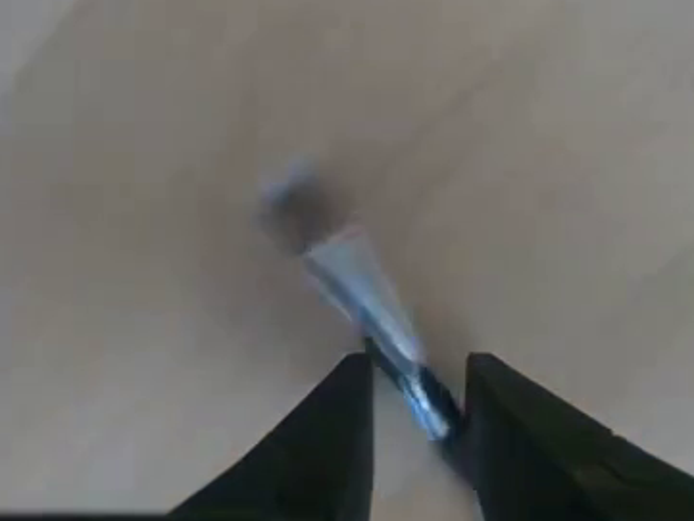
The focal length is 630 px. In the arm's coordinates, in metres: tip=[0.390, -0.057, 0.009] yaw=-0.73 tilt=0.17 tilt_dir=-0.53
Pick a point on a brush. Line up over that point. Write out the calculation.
Brush: pixel (360, 293)
Where the gripper would land: (409, 387)
Gap right in the picture ≈ -0.009 m
Gap up in the picture ≈ 0.017 m
Picture right, in the arm's axes = (cos(yaw), sin(yaw)) = (cos(-0.73), sin(-0.73)) = (0.745, -0.667)
Picture up, in the arm's axes = (-sin(yaw), cos(yaw)) = (0.667, 0.745)
Move = gap right × picture right + gap up × picture up = -0.009 × (0.745, -0.667) + 0.017 × (0.667, 0.745) = (0.005, 0.019) m
Target = tip + move = (0.390, -0.057) + (0.005, 0.019) = (0.395, -0.038) m
Distance to move = √(0.005² + 0.019²) = 0.01965 m
Already lined up (within 0.02 m)? 0.01965 < 0.02, so yes
